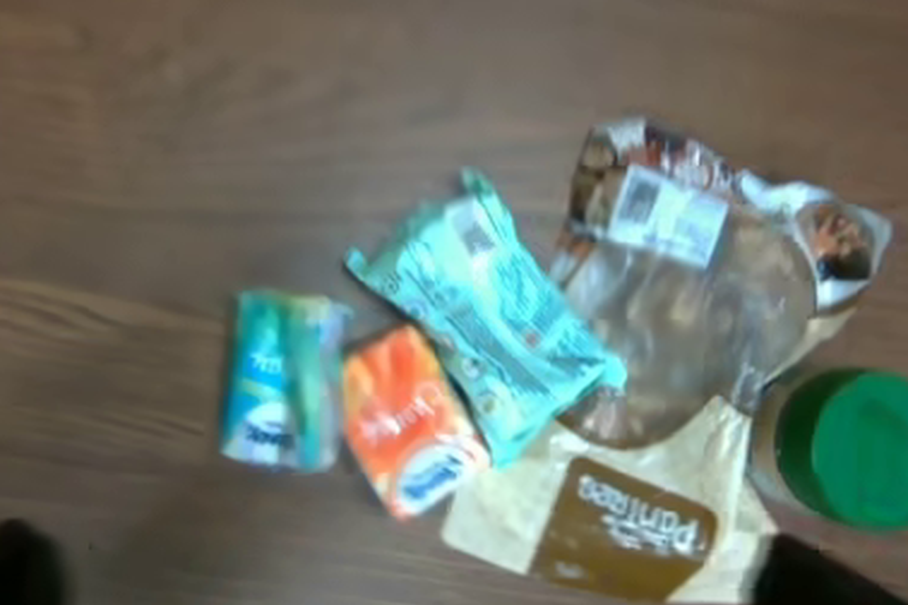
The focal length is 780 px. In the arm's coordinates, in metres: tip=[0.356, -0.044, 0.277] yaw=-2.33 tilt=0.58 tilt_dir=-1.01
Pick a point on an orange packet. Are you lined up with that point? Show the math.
Orange packet: at (409, 416)
Going straight down, the gripper lands at: (304, 428)
Offset right in the image ≈ 0.048 m
Offset up in the image ≈ 0.005 m
Image right, in the arm's axes = (cos(yaw), sin(yaw)) = (cos(-2.33), sin(-2.33)) = (-0.688, -0.725)
Image up, in the arm's axes = (-sin(yaw), cos(yaw)) = (0.725, -0.688)
Move = offset right · image right + offset up · image up = 0.048 · (-0.688, -0.725) + 0.005 · (0.725, -0.688) = (-0.029, -0.038) m
Target = tip + move = (0.356, -0.044) + (-0.029, -0.038) = (0.327, -0.082) m
Distance to move = √((-0.029)² + (-0.038)²) = 0.048 m
Lined up (within 0.02 m)? 0.048 ≥ 0.02, so no
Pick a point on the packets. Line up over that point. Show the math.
Packets: at (469, 315)
Going straight down, the gripper lands at: (304, 428)
Offset right in the image ≈ 0.076 m
Offset up in the image ≈ 0.051 m
Image right, in the arm's axes = (cos(yaw), sin(yaw)) = (cos(-2.33), sin(-2.33)) = (-0.688, -0.725)
Image up, in the arm's axes = (-sin(yaw), cos(yaw)) = (0.725, -0.688)
Move = offset right · image right + offset up · image up = 0.076 · (-0.688, -0.725) + 0.051 · (0.725, -0.688) = (-0.015, -0.090) m
Target = tip + move = (0.356, -0.044) + (-0.015, -0.090) = (0.341, -0.134) m
Distance to move = √((-0.015)² + (-0.090)²) = 0.091 m
Already lined up (within 0.02 m)? 0.091 ≥ 0.02, so no
